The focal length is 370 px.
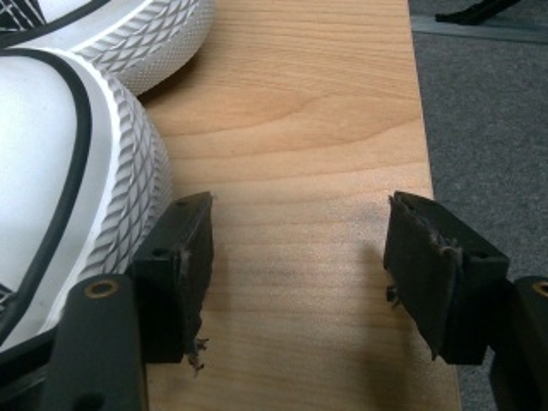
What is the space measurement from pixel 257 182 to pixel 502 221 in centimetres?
86.2

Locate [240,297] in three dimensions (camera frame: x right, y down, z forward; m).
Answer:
(-0.009, 0.026, 0.104)

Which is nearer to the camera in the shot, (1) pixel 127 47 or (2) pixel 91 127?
(2) pixel 91 127

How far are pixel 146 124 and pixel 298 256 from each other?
0.184ft

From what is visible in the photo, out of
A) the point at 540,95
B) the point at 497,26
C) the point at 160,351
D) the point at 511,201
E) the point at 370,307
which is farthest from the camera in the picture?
the point at 497,26

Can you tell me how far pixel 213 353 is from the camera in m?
0.10

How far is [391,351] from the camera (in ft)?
0.32

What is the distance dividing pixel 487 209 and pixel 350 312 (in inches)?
33.93

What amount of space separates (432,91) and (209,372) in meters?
1.09

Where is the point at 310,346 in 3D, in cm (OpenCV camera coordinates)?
(1.0, 3.7, 9.8)

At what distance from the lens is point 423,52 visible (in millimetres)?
1105

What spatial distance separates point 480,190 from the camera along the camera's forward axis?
85.9 centimetres

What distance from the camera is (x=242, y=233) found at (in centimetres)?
11.4

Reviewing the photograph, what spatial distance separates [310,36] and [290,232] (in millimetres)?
94

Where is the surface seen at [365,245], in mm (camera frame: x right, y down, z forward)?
(27, 12, 112)

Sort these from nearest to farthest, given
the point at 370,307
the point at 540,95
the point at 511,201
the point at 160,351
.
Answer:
the point at 160,351
the point at 370,307
the point at 511,201
the point at 540,95

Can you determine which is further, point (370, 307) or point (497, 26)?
point (497, 26)

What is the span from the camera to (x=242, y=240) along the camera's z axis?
0.371 ft

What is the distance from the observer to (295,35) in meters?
0.16

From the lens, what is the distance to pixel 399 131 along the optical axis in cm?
13.5

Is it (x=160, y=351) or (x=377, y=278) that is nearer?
(x=160, y=351)

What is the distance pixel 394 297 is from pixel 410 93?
8.2 centimetres

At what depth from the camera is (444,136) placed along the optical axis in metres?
0.94
